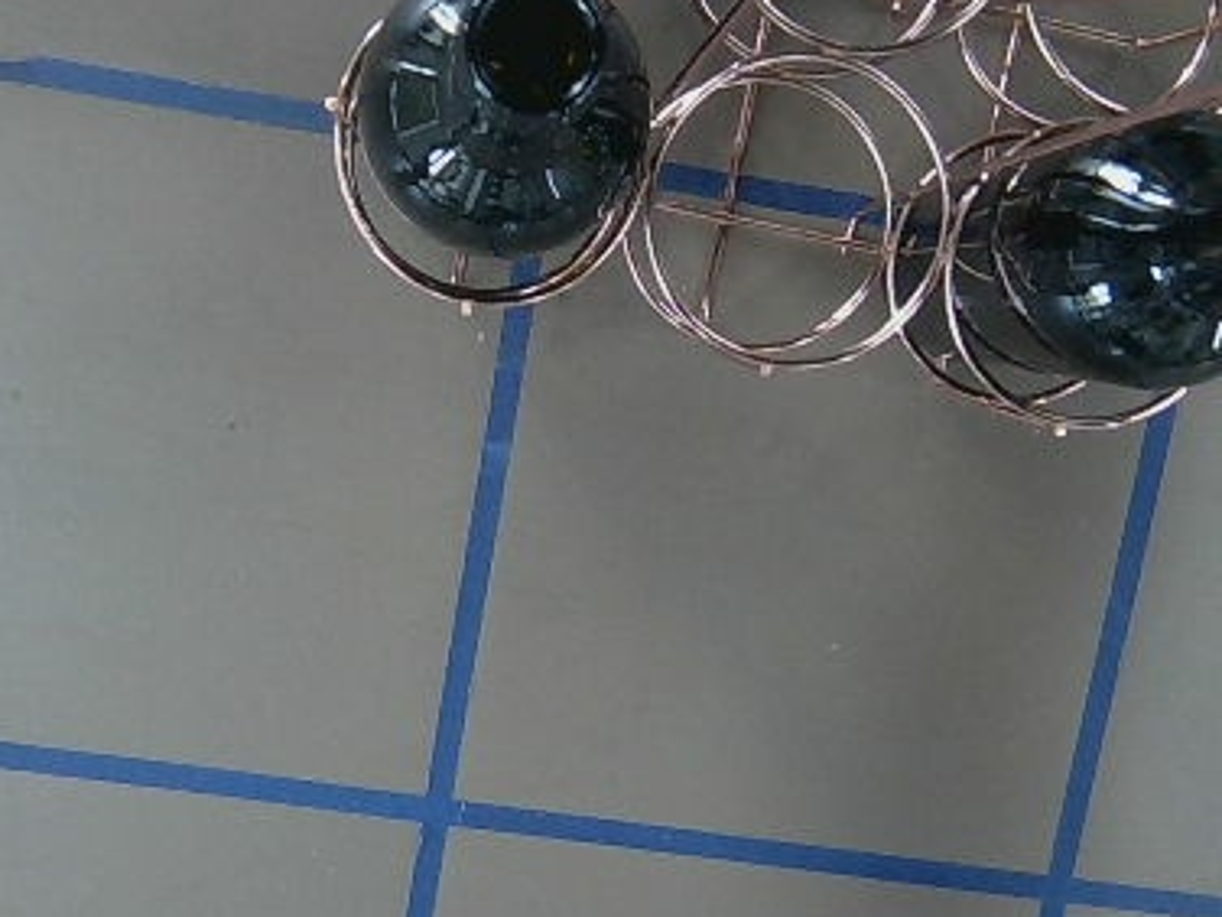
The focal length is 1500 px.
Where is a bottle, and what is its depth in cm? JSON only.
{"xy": [505, 82], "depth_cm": 26.7}
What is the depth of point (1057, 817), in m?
0.569
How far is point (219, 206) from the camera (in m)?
0.514
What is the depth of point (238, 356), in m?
0.522
